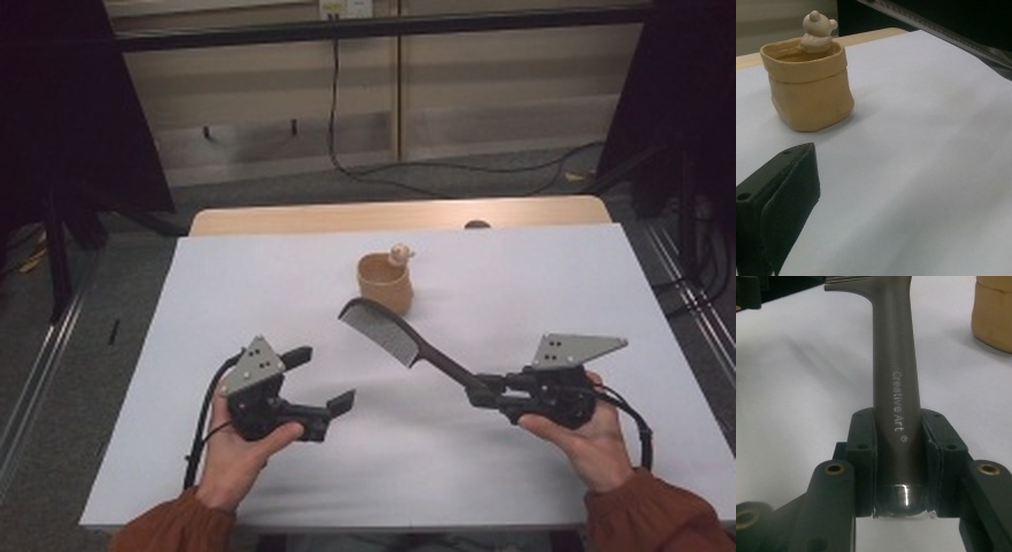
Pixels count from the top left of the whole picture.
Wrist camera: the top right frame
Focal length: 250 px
[request] What's the camera's distance to the comb located at x=998, y=55?
[reply] approx. 16.0 centimetres
[request] Give the depth of the cup located at x=809, y=80 relative to the camera.
[reply] approx. 23.2 centimetres
[request] Does the spot at pixel x=833, y=177 or the spot at pixel x=894, y=148 sit farther from the camera?
[reply] the spot at pixel x=894, y=148
[request] From this vantage point, how far off is the spot at pixel x=828, y=34?
[reply] approx. 26.5 centimetres
[request] How far into the scene is the spot at pixel x=949, y=126, counting from the camera?
[reply] approx. 29.3 centimetres
